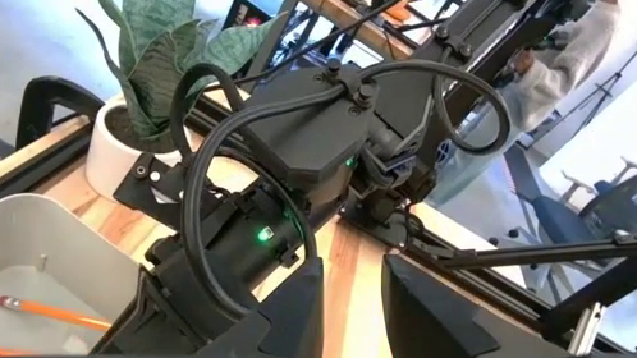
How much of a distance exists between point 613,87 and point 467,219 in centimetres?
216.1

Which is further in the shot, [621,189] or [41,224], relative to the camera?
[621,189]

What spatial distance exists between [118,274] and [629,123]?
442.5 cm

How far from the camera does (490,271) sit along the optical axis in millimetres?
686

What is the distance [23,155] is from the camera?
0.42 m

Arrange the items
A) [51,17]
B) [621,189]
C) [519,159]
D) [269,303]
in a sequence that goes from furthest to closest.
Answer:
1. [519,159]
2. [621,189]
3. [51,17]
4. [269,303]

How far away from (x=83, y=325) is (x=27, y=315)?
0.137 feet

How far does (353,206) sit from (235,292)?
45.6 centimetres

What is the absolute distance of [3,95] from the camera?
164.4cm

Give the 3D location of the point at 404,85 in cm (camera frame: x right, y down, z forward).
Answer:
(6.3, -6.9, 31.0)

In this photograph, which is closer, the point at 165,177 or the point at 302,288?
the point at 302,288

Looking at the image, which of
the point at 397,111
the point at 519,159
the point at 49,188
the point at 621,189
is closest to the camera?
the point at 397,111

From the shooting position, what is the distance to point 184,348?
0.19 m

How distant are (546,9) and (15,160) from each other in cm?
52.1

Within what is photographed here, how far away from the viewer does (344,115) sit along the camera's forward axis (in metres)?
0.22

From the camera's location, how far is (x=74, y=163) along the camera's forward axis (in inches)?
17.84

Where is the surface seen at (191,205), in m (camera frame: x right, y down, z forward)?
(-0.050, 0.010, 0.161)

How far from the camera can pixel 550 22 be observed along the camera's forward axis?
1.262 ft

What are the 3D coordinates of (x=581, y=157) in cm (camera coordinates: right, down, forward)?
(245.1, -19.3, 389.4)

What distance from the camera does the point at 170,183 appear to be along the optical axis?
23.5 cm

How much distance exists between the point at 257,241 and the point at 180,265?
1.74 inches

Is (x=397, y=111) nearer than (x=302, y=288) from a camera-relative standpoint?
No

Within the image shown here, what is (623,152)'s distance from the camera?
365.4 cm
